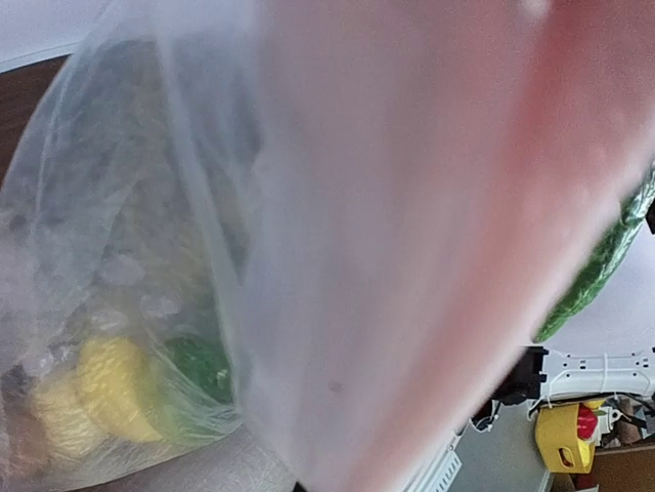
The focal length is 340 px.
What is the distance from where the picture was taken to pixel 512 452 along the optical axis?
1.951 feet

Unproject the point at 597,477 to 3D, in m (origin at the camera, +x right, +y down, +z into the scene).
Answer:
(1.625, 1.367, 1.406)

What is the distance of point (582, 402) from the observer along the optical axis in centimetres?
61.7

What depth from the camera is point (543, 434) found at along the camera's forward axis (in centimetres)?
64.3

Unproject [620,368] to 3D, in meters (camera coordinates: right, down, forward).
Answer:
(0.413, 0.162, 0.363)

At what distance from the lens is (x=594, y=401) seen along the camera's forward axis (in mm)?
596

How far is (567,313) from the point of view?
0.513 feet

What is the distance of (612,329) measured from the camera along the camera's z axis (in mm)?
550

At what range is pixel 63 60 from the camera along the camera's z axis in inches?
11.53

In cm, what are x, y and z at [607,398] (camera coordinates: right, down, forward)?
(63.4, 33.0, 58.5)

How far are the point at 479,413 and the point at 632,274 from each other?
39.8cm

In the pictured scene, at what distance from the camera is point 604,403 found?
1.975 feet

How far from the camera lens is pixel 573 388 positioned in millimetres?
407
